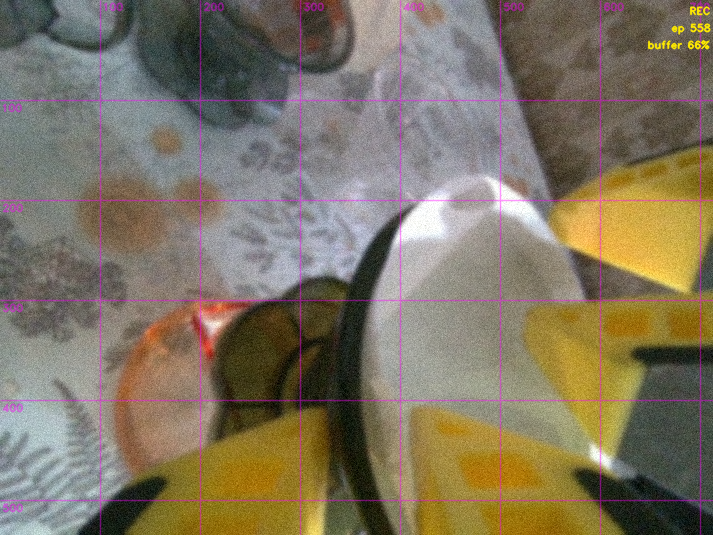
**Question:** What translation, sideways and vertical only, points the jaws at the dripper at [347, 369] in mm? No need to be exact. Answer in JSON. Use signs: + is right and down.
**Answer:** {"right_mm": -4, "down_mm": -15}

